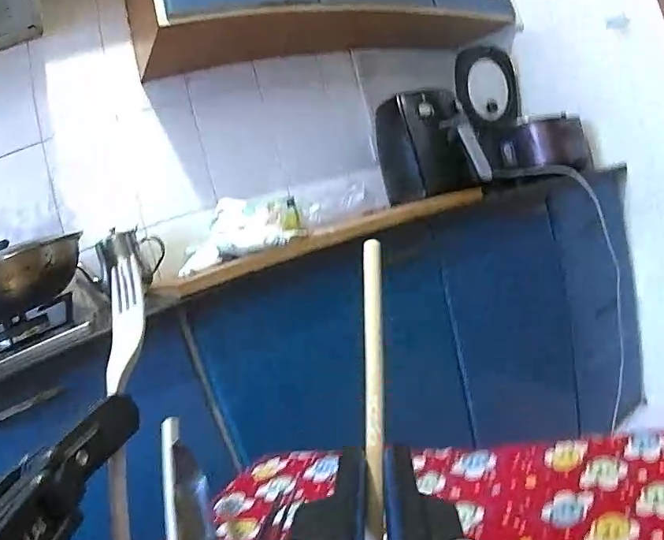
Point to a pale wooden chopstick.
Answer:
(372, 343)

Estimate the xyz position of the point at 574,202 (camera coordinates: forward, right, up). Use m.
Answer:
(1.110, 0.607, 0.188)

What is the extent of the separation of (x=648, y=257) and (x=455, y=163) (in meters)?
0.67

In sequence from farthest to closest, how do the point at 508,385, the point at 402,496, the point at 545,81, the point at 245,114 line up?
the point at 545,81
the point at 245,114
the point at 508,385
the point at 402,496

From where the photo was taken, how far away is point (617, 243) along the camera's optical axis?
4.005 ft

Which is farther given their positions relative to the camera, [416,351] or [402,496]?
[416,351]

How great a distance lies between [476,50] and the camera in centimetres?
133.5

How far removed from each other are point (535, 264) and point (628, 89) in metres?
0.65

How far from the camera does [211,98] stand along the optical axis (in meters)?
1.21

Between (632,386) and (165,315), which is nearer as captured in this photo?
(165,315)

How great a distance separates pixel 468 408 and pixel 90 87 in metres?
1.18

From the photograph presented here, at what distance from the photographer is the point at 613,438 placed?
358 mm

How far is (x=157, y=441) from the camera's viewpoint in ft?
2.10

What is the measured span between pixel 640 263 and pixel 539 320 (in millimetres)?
513

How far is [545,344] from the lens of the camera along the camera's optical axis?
1051mm

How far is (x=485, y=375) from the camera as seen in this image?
3.123ft

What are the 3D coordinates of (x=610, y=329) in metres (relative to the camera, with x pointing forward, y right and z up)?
(1.202, 0.787, -0.148)

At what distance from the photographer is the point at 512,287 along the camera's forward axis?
99.6cm
